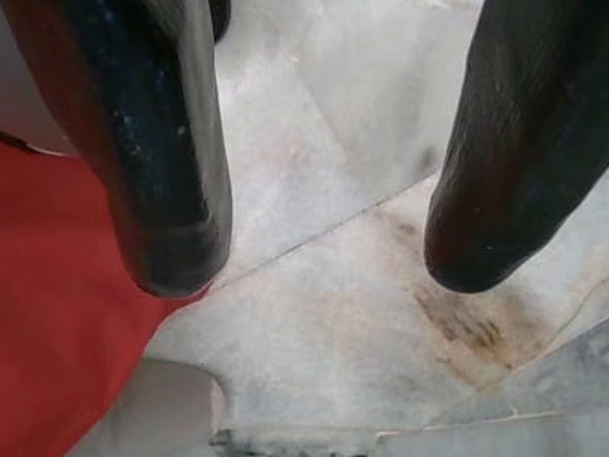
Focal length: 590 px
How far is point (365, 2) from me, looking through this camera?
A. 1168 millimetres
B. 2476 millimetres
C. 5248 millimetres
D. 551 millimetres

D

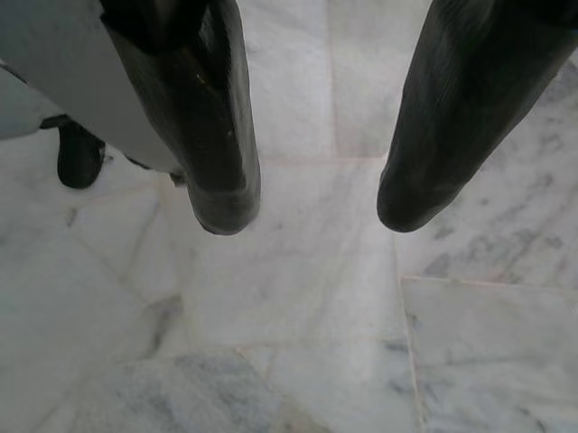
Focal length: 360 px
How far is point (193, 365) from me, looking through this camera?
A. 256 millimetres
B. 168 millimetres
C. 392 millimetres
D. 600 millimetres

D

